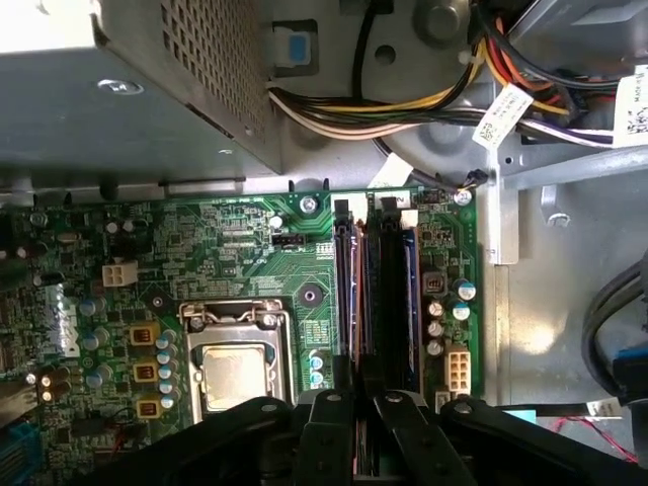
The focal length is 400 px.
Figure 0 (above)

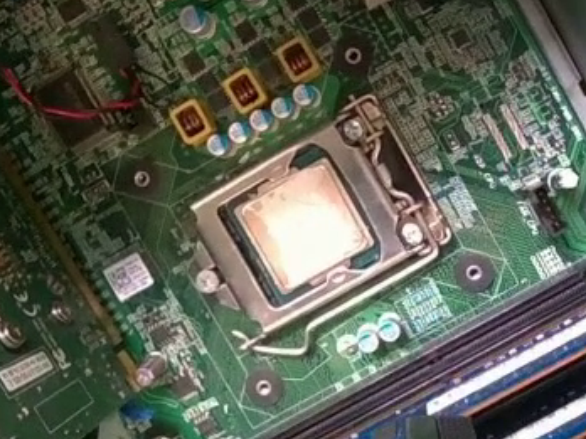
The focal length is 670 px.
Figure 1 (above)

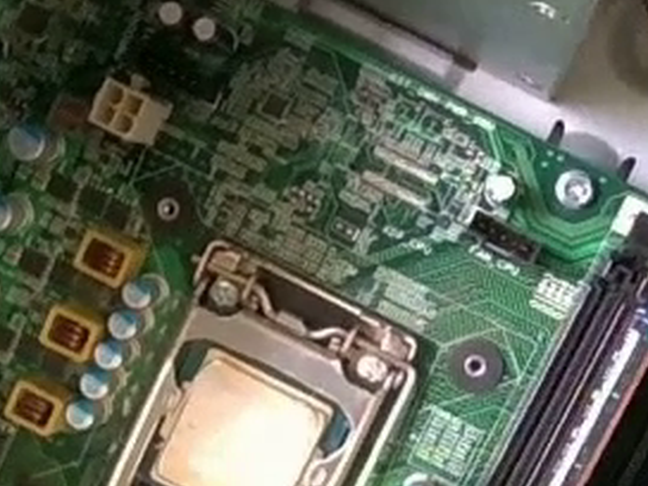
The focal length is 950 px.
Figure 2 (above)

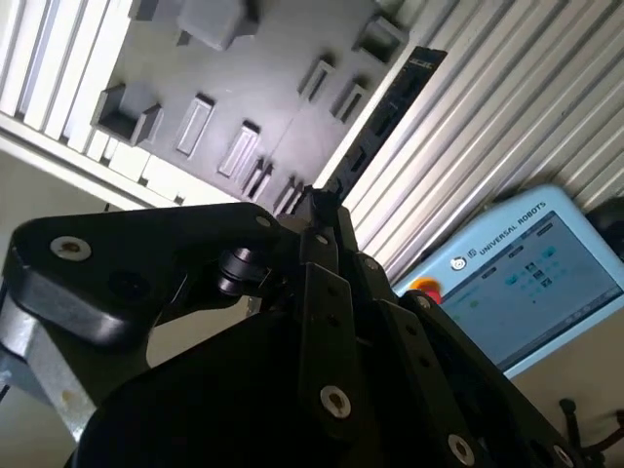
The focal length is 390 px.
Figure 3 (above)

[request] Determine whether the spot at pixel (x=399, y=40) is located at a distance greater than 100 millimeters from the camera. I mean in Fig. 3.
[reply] Yes.
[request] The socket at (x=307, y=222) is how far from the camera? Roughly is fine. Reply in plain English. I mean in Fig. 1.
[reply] Looks like 201 millimeters.
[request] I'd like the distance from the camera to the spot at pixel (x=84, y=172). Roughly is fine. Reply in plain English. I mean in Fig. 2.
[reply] The depth is 216 millimeters.
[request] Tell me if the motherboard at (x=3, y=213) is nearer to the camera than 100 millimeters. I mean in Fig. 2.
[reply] No.
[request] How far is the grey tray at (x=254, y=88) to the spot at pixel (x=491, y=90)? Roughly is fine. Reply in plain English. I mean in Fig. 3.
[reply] About 222 millimeters.
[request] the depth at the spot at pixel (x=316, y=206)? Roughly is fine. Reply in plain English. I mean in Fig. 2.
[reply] About 208 millimeters.
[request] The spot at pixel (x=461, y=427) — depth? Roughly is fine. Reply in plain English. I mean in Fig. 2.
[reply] Close to 202 millimeters.
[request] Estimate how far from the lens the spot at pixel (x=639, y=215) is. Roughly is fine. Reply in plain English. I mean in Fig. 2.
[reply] Close to 179 millimeters.
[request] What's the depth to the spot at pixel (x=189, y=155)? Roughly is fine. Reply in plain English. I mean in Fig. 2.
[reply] Somewhere near 212 millimeters.
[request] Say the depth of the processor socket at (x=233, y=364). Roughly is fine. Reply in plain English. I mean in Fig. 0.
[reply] Somewhere near 192 millimeters.
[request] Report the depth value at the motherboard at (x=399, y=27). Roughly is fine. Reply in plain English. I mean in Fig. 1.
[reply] It's 198 millimeters away.
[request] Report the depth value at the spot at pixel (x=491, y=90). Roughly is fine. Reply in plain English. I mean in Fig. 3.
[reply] I'd estimate 362 millimeters.
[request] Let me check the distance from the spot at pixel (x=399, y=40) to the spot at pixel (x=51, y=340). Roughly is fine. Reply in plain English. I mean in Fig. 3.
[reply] ~314 millimeters
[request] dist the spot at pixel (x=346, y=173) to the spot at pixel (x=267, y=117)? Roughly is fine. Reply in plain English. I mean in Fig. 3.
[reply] 222 millimeters
